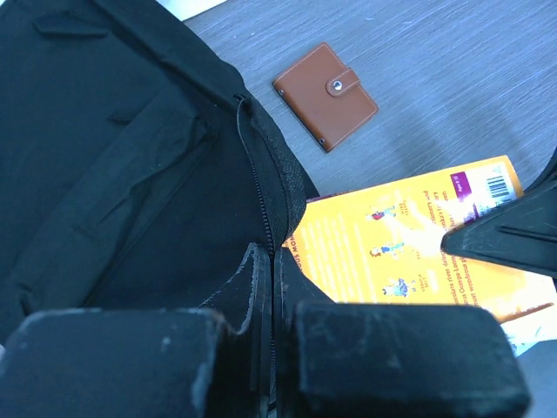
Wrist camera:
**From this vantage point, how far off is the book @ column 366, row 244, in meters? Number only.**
0.255

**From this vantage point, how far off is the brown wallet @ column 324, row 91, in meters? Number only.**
0.391

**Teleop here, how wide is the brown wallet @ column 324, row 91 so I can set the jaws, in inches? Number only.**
3.3

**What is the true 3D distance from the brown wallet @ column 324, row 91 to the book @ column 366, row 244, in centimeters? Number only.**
21.2

